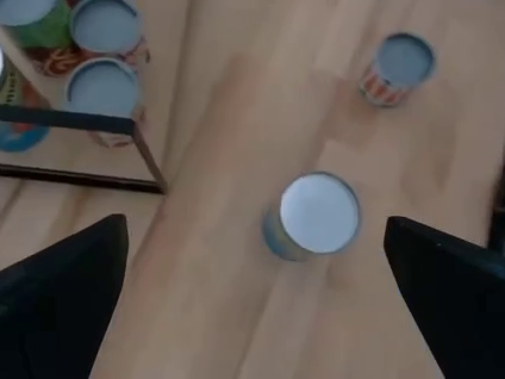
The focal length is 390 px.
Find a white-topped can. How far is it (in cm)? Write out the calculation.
Pixel: (105, 20)
Edge pixels: (77, 42), (141, 25)
Apparent span = √((141 − 77)² + (42 − 25)²) = 66 px
Real span ≈ 5.9 cm
Distance from the camera = focal length × real span / apparent span = 390 × 5.9 / 66 = 34.9 cm
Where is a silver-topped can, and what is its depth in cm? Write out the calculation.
Pixel: (401, 67)
Edge pixels: (378, 52), (415, 89)
Apparent span = √((415 − 378)² + (89 − 52)²) = 52 px
Real span ≈ 5.4 cm
Distance from the camera = focal length × real span / apparent span = 390 × 5.4 / 52 = 40.5 cm
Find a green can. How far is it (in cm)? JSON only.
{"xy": [26, 5], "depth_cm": 32.2}
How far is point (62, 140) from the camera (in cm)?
37.2
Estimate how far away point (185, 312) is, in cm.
37.4
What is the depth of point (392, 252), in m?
0.104
